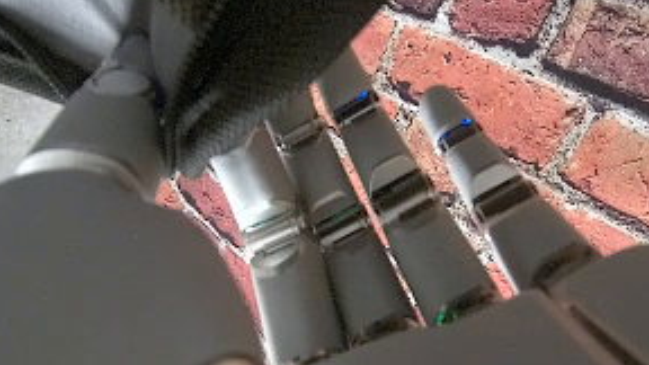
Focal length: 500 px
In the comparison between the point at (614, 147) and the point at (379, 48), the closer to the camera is the point at (614, 147).
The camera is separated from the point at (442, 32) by 18.9 in.
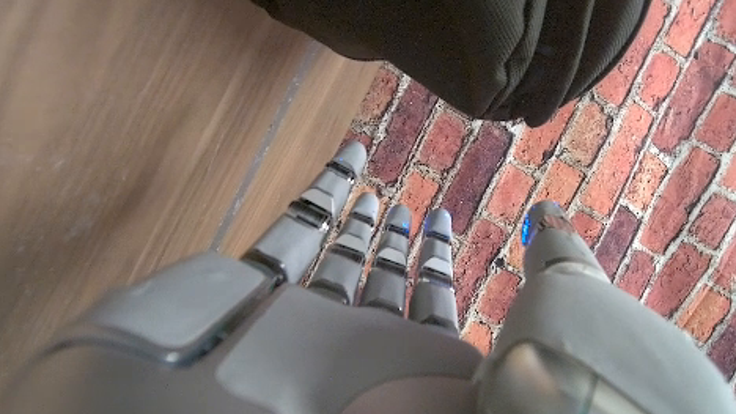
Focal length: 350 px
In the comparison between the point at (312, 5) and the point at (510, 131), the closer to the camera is the point at (312, 5).
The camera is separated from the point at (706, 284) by 21.1 in.
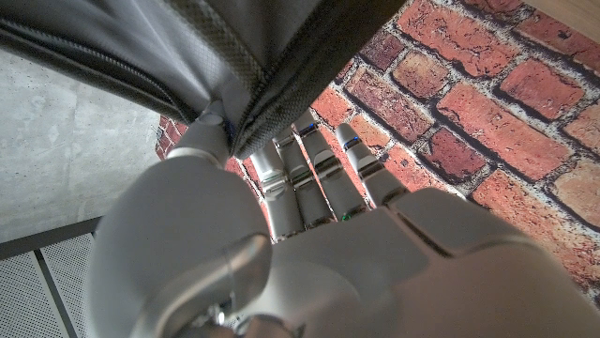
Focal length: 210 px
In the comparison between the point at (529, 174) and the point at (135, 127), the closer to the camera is the point at (529, 174).
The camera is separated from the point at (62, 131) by 32.2 in.
